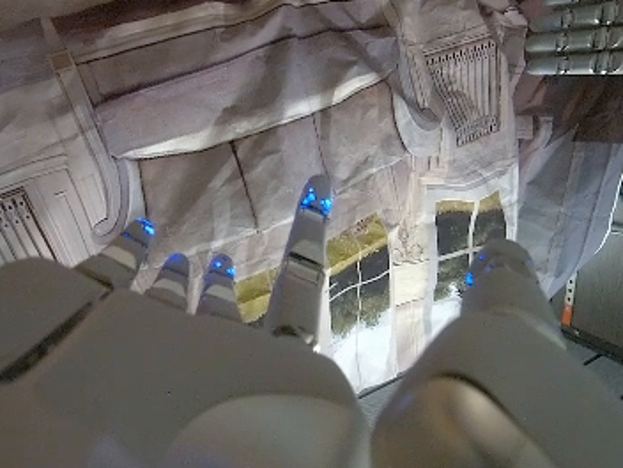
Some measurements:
Q: Would the spot at column 558, row 245 be farther from the viewpoint than the spot at column 108, row 36? Answer yes or no.
A: yes
Q: How far is the spot at column 349, row 61 away from the spot at column 108, row 36, in inches? Reply in plain English.
A: About 15.9 inches apart.
Q: Is it the case that the spot at column 291, row 148 is closer to the camera than the spot at column 423, row 31? Answer yes or no.
A: yes
Q: Looking at this photo, what's the depth of the spot at column 349, row 61, in inches? Reply in plain English.
A: Maybe 28.2 inches.
Q: Find the distance between the spot at column 388, row 346 and the camera. [inches] Reply in plain English.
A: Somewhere near 37.8 inches.
Q: The spot at column 558, row 245 is how far from the spot at column 291, row 148, in inches? Reply in plain English.
A: Straight line: 33.4 inches.
Q: I'm wondering how far the spot at column 388, row 346 is from the spot at column 269, row 91. [inches] Reply in plain English.
A: 24.0 inches
Q: So how far away from us is the spot at column 269, row 91 in this picture, in inches? Reply in plain English.
A: Somewhere near 25.2 inches.
